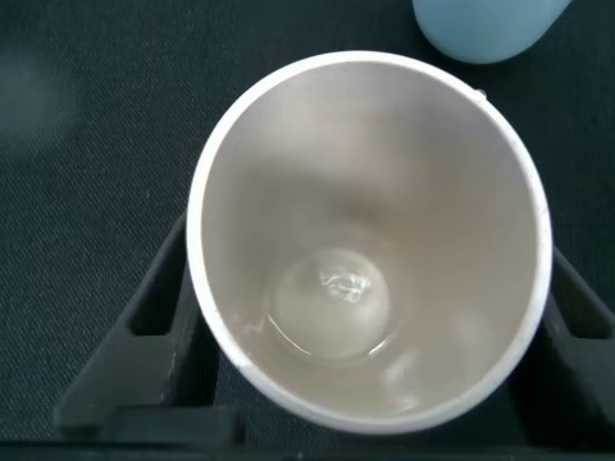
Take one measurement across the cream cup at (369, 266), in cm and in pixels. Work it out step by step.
Actual size ≈ 7.1 cm
Edges: (369, 51), (369, 433)
Size in the image = 433 - 51 = 382 px
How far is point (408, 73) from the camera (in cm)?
8.6
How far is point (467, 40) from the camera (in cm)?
18.4
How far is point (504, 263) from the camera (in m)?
0.088
